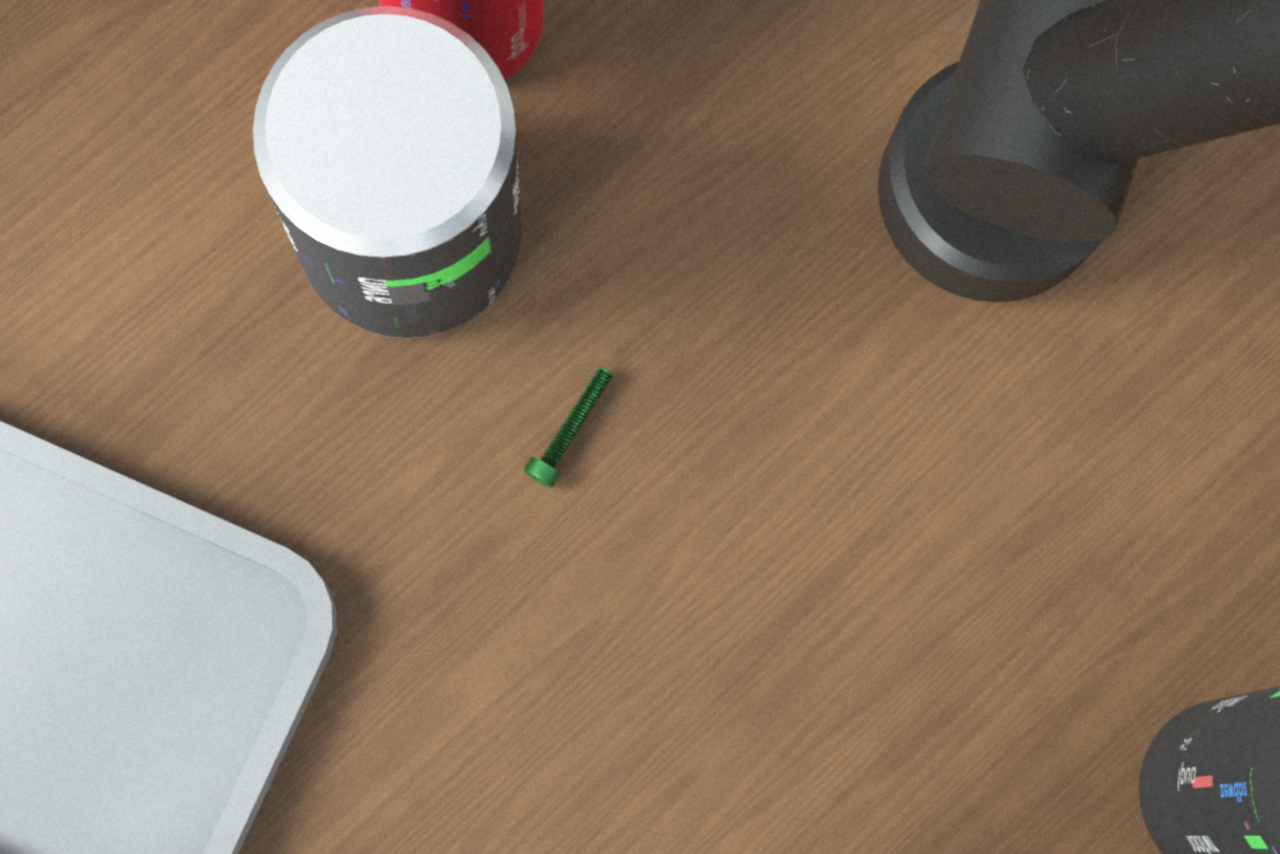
**Tell me the distance between the spot at 1172,795 and the can at 393,169. I need it in inches.**
11.7 inches.

**Tell me the distance between the spot at 318,285 and the bolt at 567,431. I need it in inches.**
3.6 inches.

**Tell me the distance between the spot at 358,0 and the spot at 345,28. I need it in inches.**
4.8 inches.

